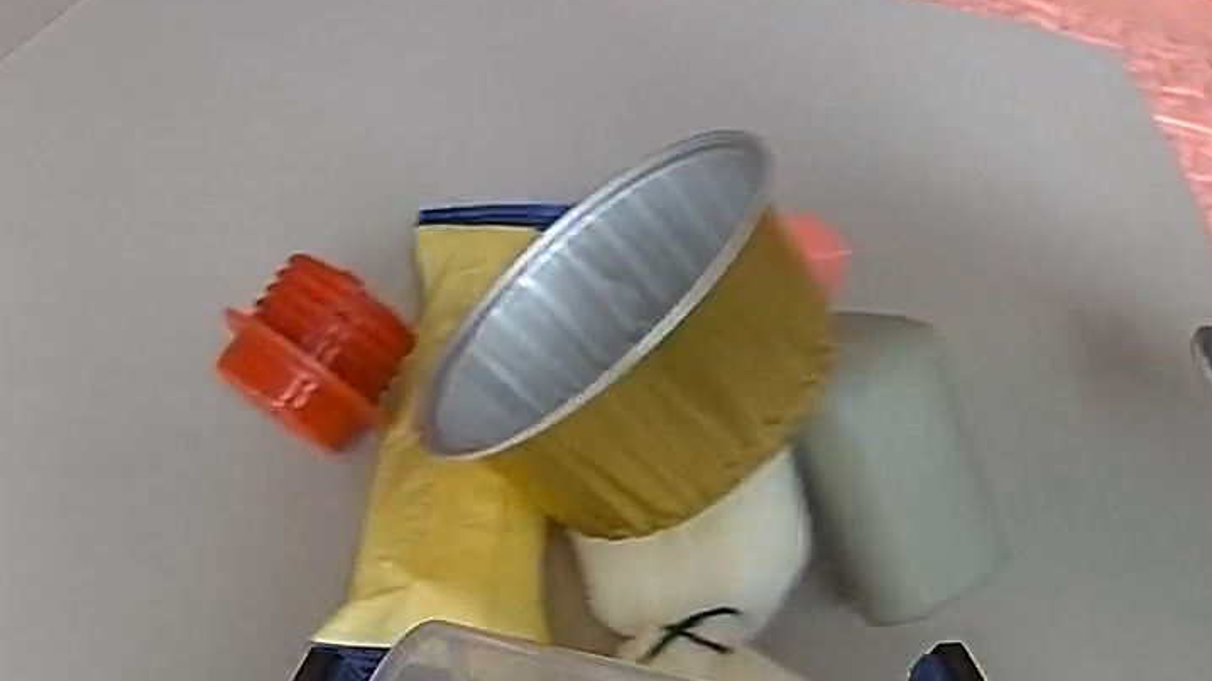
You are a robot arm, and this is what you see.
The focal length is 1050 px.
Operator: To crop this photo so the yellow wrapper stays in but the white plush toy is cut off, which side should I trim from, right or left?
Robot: Right.
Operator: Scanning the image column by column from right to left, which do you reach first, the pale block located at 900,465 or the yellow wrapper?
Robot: The pale block.
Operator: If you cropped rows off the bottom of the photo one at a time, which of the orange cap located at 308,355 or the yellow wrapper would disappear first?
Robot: The yellow wrapper.
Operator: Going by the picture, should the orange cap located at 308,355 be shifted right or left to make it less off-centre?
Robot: Right.
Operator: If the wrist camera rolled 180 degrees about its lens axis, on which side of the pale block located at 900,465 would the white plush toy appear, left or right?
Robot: Right.
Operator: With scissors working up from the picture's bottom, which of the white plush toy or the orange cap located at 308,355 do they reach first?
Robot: The white plush toy.
